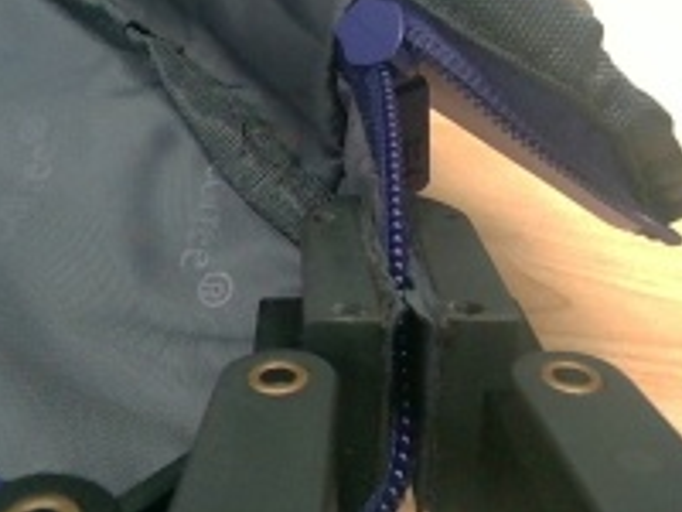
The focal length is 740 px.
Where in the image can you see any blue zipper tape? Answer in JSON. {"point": [393, 230]}
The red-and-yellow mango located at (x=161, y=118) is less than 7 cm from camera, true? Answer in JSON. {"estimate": null}
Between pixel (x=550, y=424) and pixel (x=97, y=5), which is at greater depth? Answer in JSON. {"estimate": "pixel (x=97, y=5)"}
